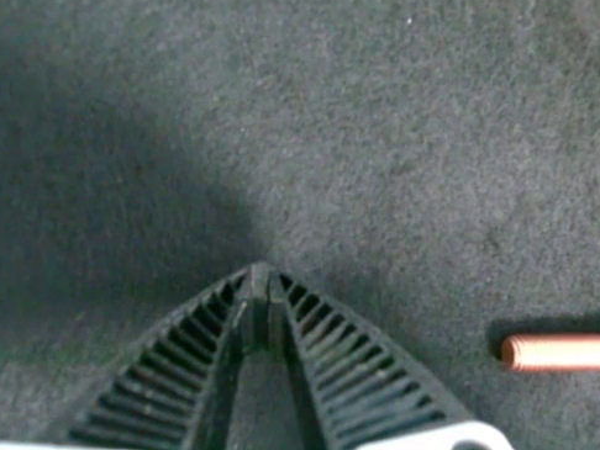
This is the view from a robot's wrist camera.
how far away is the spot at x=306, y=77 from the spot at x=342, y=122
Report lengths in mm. Somewhere around 16 mm.
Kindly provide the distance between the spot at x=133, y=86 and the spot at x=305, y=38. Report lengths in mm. It comes to 48 mm.
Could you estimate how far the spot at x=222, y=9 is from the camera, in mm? Depth: 152 mm.
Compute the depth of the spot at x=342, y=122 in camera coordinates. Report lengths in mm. 154 mm or so.
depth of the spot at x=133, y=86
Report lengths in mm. Looks like 148 mm.
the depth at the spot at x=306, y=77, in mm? Depth: 153 mm.
